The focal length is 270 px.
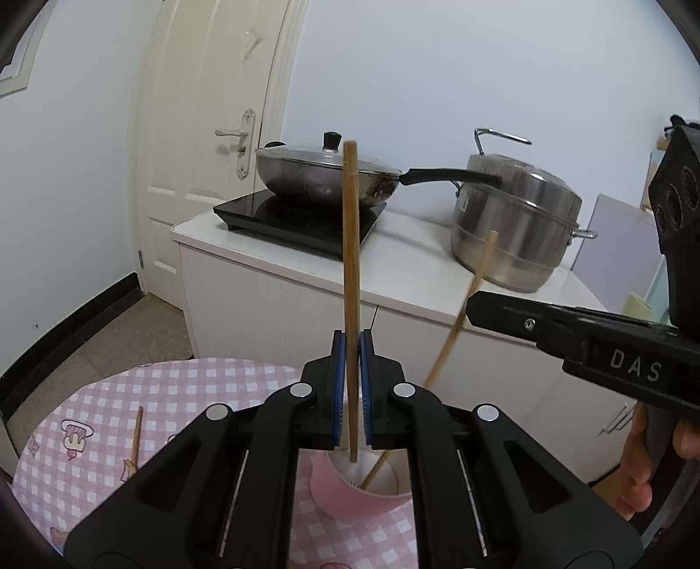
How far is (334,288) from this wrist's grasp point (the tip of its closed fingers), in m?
0.25

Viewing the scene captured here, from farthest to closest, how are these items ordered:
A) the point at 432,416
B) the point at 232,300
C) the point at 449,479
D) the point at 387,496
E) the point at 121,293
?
the point at 121,293, the point at 232,300, the point at 387,496, the point at 432,416, the point at 449,479

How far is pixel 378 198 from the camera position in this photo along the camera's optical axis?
1.616 ft

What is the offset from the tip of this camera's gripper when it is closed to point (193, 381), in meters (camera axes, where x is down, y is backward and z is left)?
(0.090, -0.116, 0.177)

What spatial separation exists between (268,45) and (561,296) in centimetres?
113.6

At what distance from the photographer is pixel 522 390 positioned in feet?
1.24

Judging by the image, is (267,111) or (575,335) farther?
(267,111)

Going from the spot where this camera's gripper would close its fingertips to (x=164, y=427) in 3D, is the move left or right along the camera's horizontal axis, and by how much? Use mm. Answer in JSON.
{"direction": "left", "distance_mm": 185}

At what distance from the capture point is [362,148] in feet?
2.44

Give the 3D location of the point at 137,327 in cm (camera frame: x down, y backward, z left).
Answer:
(29.8, -106.2, 112.3)

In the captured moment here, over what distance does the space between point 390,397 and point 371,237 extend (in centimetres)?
49.9

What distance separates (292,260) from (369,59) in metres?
0.66

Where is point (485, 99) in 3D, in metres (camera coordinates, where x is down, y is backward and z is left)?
(-0.487, -0.593, -0.381)

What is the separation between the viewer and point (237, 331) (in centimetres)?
46.8

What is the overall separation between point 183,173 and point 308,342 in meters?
0.96

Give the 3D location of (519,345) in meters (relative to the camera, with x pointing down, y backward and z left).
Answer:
(0.114, -0.345, -0.254)

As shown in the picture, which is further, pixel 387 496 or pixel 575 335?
pixel 387 496

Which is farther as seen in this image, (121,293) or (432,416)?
(121,293)

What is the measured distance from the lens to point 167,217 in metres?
1.04

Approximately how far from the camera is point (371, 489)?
0.18 m

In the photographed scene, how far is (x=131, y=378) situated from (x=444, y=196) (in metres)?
0.83

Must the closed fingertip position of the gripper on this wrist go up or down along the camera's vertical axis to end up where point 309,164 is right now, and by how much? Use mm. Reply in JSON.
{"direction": "up", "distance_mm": 208}

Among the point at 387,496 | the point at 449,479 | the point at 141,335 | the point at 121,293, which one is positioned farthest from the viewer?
the point at 121,293

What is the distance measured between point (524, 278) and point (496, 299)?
0.42m

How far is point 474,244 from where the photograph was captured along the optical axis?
18.87 inches

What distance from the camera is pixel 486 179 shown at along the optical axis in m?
0.36

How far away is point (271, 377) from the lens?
28.4 cm
